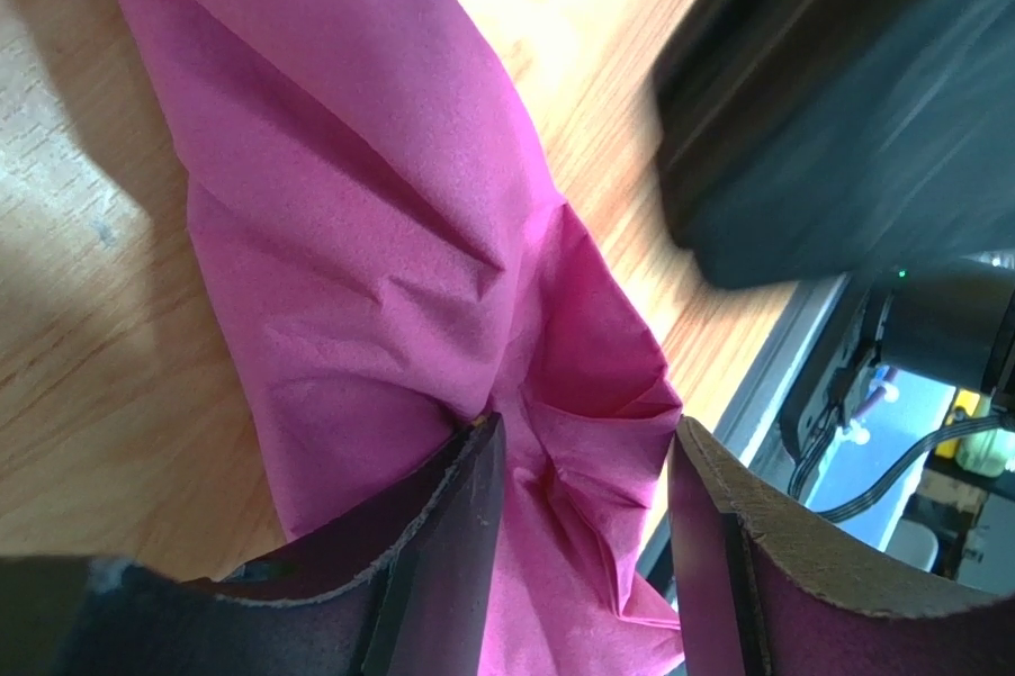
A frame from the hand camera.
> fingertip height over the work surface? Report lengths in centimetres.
1.8 centimetres
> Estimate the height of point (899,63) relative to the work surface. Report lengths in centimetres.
8.3 centimetres
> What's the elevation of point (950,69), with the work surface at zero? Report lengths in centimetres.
8.5 centimetres
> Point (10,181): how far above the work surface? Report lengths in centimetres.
0.0 centimetres
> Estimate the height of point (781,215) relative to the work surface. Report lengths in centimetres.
7.7 centimetres
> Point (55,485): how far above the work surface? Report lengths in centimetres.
0.0 centimetres
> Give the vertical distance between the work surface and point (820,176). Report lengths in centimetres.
8.0 centimetres
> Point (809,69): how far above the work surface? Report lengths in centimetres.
7.9 centimetres
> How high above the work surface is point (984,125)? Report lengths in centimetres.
8.6 centimetres
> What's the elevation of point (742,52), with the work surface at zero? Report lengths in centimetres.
7.3 centimetres
